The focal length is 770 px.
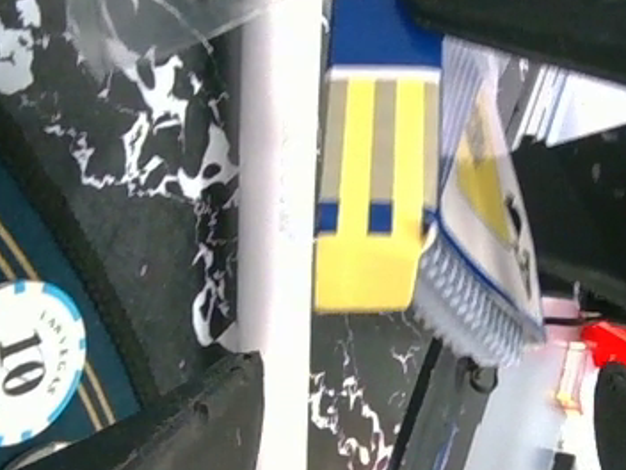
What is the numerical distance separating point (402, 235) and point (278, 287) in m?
0.15

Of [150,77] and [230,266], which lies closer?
[150,77]

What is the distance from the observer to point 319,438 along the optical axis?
0.36 meters

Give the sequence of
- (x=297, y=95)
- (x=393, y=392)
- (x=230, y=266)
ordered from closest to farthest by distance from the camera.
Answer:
1. (x=297, y=95)
2. (x=230, y=266)
3. (x=393, y=392)

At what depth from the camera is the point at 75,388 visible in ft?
0.70

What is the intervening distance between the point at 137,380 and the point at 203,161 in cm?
7.4

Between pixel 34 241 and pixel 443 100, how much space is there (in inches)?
4.52

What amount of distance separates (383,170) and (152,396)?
146mm

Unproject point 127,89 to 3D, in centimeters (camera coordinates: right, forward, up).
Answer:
(-5.1, 22.9, 4.0)

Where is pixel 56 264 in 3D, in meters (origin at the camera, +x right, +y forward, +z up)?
(-0.064, 0.207, -0.008)

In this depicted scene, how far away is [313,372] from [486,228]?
209 mm

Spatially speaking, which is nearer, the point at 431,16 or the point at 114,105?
the point at 431,16

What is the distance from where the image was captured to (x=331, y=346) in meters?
0.36

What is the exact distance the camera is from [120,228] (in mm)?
232

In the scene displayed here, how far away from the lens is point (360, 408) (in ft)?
1.29

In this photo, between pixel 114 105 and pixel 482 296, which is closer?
pixel 482 296

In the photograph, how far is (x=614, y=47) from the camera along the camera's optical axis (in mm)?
121

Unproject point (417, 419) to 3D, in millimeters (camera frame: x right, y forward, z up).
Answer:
(67, 483, -118)

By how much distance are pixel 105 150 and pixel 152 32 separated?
38 mm

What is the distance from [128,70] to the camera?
0.750 feet

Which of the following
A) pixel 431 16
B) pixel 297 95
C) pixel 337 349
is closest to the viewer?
pixel 431 16

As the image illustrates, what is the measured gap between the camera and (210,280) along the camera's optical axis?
27.2cm

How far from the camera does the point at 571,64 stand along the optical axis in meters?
0.13
